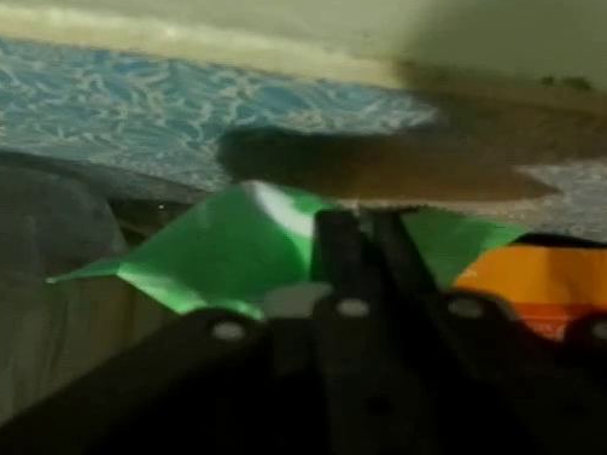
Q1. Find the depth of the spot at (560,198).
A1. 237 mm.

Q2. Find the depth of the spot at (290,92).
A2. 166 mm.

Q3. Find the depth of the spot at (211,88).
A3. 169 mm.

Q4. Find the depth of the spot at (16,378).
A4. 254 mm.

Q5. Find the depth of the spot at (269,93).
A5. 169 mm.

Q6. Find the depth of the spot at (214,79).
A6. 164 mm.

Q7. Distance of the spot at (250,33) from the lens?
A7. 147 mm.

